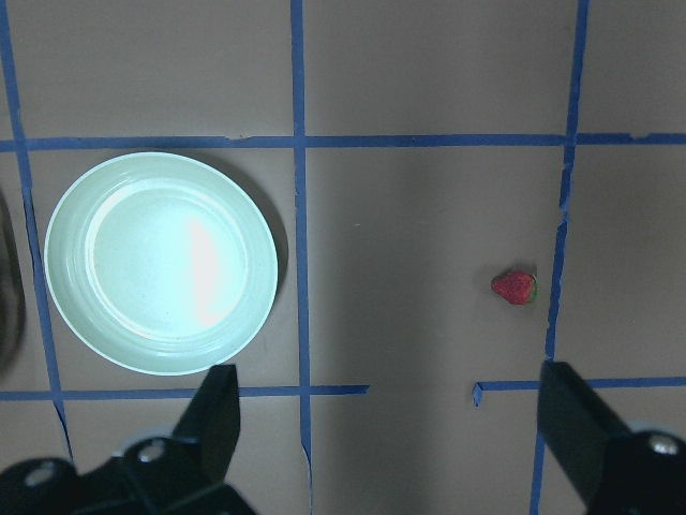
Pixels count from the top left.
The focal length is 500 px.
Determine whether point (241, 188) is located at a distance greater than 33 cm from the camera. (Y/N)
Y
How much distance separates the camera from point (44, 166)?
43.0 cm
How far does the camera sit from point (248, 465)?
50.4 cm
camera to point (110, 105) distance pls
42.0 cm
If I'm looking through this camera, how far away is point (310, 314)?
46.9 cm
